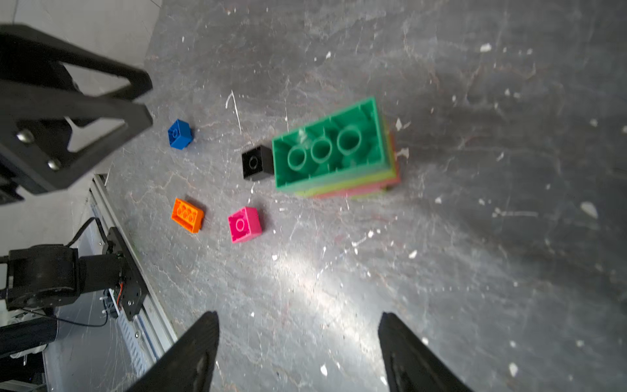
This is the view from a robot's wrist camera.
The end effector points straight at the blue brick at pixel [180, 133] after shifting 19.3 centimetres left and 1.6 centimetres up.
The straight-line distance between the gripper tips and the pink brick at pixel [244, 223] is 17.4 centimetres.
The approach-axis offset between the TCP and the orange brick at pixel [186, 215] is 22.0 centimetres.
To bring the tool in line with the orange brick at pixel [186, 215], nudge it left.
